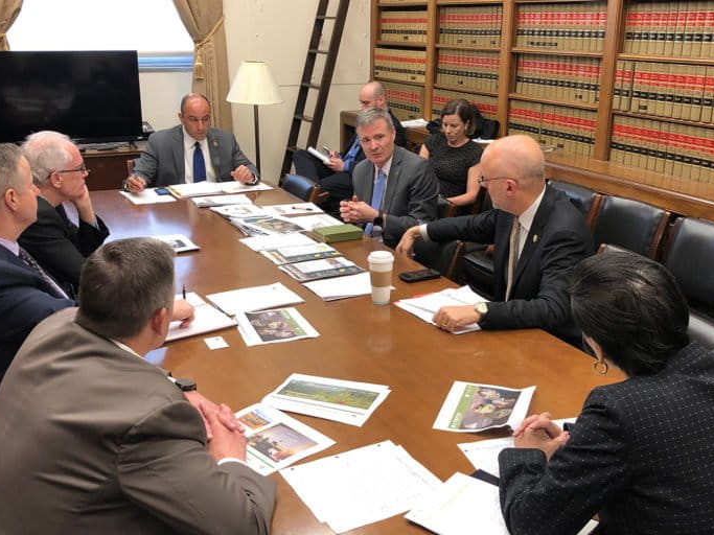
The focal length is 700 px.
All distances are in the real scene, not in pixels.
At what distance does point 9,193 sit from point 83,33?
4.18m

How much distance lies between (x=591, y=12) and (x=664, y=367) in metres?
3.65

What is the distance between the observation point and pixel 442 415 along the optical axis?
1.63 m

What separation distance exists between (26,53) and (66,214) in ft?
9.40

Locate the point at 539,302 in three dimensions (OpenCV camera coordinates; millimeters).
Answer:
(563, 108, 2151)

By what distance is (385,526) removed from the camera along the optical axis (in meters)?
1.28

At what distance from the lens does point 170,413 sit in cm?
114

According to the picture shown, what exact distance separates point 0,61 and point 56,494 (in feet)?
15.9

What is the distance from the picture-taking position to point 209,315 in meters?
2.18

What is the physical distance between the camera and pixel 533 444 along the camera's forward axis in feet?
4.73

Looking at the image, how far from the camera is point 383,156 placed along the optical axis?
3520 mm

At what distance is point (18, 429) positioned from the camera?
1.17m

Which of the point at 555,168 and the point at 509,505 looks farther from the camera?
the point at 555,168

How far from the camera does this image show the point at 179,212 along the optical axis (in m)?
3.48

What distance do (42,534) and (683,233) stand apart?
261cm

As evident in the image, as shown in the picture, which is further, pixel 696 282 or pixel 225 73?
pixel 225 73

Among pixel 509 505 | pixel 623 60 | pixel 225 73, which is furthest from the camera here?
pixel 225 73

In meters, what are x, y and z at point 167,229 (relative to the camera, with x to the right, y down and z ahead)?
(-0.86, -0.17, 3.17)

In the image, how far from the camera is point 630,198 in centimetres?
377

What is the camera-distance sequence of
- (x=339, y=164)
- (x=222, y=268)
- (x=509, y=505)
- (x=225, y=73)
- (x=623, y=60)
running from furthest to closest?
(x=225, y=73) > (x=339, y=164) > (x=623, y=60) > (x=222, y=268) > (x=509, y=505)

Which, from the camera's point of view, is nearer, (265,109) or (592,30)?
(592,30)

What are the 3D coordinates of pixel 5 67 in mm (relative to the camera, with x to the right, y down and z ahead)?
(-2559, -1458, 5092)

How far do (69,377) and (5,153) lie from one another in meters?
1.16
